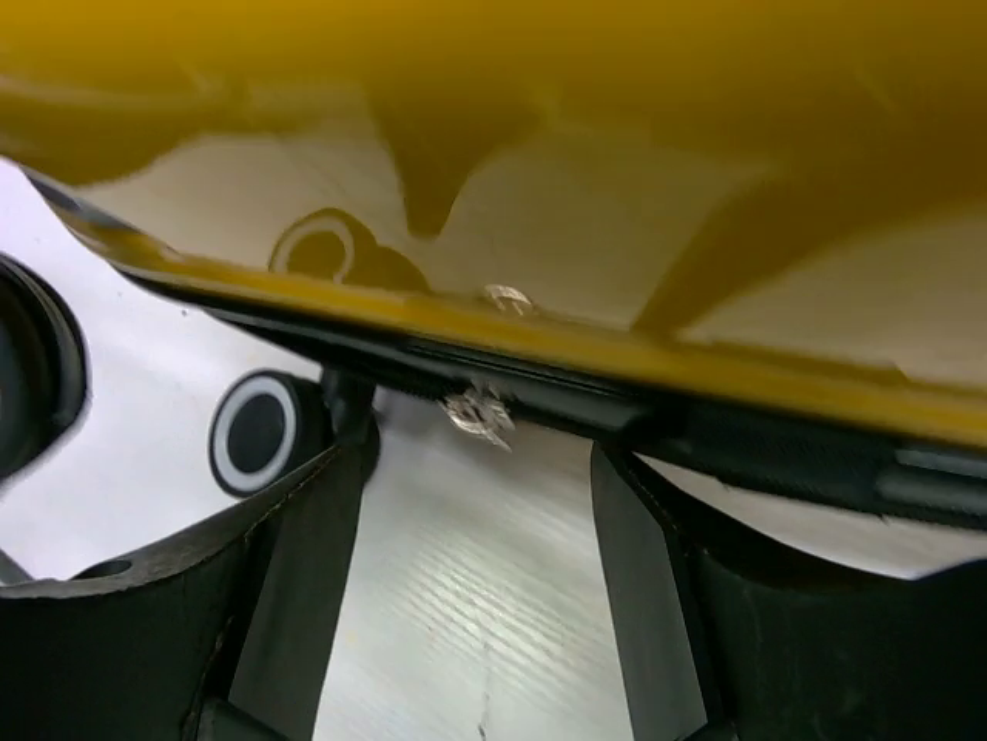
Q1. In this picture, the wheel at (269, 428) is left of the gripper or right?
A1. Left.

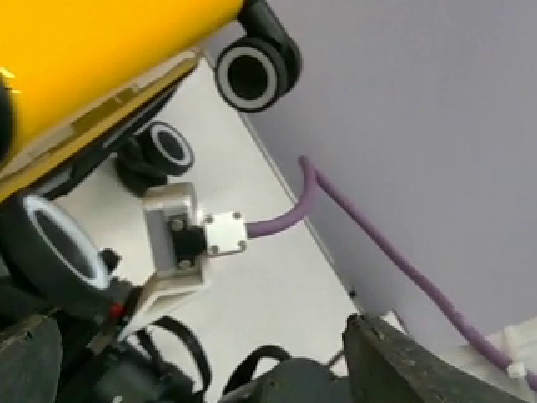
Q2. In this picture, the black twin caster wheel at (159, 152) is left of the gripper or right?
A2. Left.

